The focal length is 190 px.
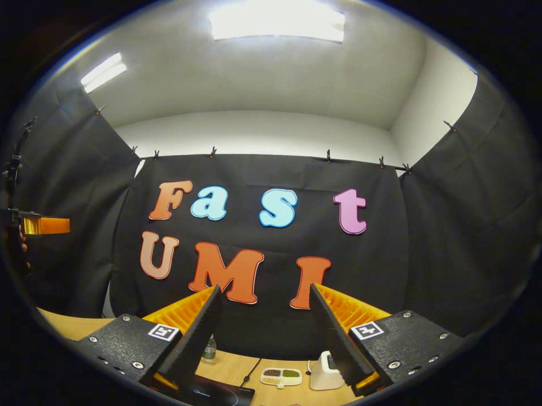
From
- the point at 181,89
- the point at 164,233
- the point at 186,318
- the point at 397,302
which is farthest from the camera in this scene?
the point at 181,89

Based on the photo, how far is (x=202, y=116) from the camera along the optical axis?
177.4 centimetres

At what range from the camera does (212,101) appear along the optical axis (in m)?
1.692

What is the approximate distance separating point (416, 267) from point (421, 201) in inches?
14.10

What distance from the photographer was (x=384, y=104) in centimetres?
145.9

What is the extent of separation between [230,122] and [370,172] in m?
1.475

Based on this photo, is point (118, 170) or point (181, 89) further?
point (181, 89)

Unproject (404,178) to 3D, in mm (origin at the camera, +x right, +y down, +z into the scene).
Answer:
(730, -174, 824)

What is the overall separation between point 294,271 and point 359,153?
146.3 centimetres

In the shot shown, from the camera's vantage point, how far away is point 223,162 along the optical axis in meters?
0.930

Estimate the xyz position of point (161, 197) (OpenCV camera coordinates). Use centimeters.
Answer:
(-59.9, -5.2, 89.7)

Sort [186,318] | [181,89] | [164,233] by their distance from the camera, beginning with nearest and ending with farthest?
[186,318] → [164,233] → [181,89]

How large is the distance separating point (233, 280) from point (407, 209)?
912mm

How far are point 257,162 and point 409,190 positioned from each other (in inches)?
31.60

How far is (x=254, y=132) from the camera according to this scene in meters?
1.665

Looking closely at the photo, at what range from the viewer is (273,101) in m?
1.699

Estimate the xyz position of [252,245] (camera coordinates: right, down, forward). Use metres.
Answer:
(-0.073, 0.190, 0.730)

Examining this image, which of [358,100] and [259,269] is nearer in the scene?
[259,269]

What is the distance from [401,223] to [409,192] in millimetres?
208

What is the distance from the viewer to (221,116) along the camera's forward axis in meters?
1.767

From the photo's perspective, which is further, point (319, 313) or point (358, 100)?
point (358, 100)

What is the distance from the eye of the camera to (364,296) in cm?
60.3

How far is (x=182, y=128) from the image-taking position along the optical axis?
5.564 ft
